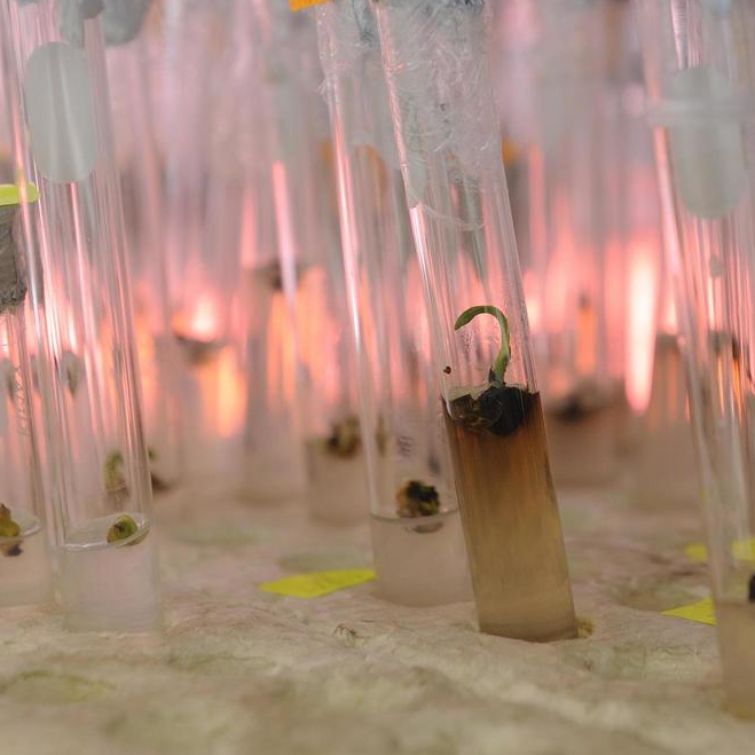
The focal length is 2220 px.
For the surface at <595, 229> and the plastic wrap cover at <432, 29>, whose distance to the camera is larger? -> The surface at <595, 229> is the farther one.
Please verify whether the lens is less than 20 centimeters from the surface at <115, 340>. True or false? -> false
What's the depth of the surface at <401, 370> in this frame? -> Looks like 44.8 centimeters.
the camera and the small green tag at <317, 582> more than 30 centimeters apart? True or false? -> true
